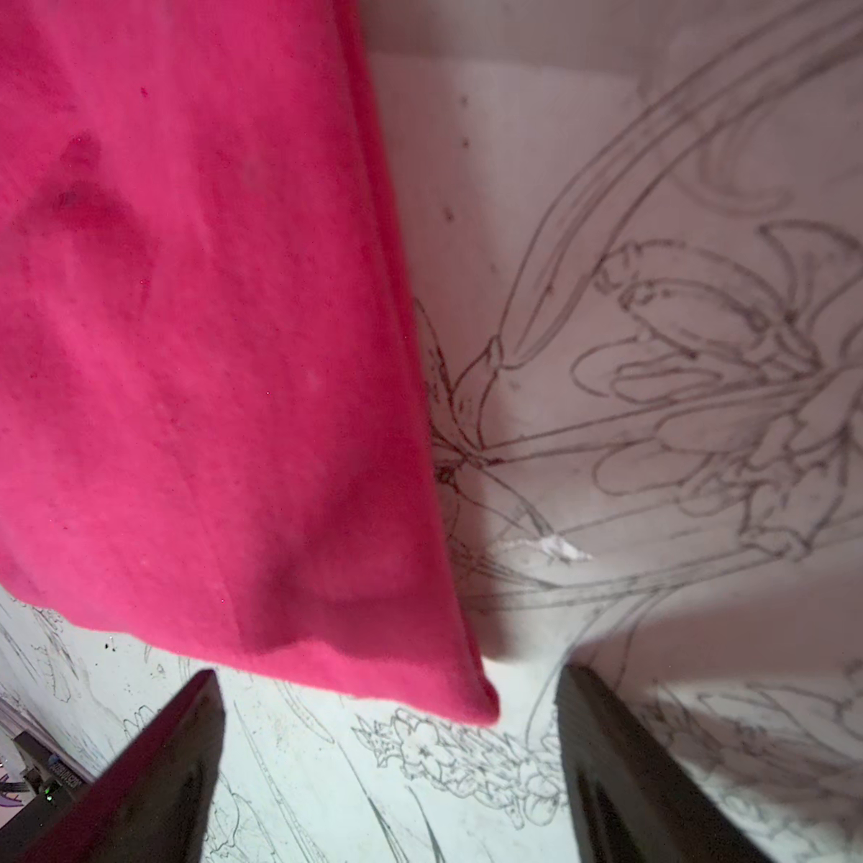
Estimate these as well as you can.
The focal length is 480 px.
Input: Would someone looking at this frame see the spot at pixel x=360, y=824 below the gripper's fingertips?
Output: yes
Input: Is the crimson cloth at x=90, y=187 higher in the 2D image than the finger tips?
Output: yes
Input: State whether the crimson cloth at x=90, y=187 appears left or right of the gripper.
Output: left
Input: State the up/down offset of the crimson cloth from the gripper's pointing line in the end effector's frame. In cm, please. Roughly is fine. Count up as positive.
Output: +8
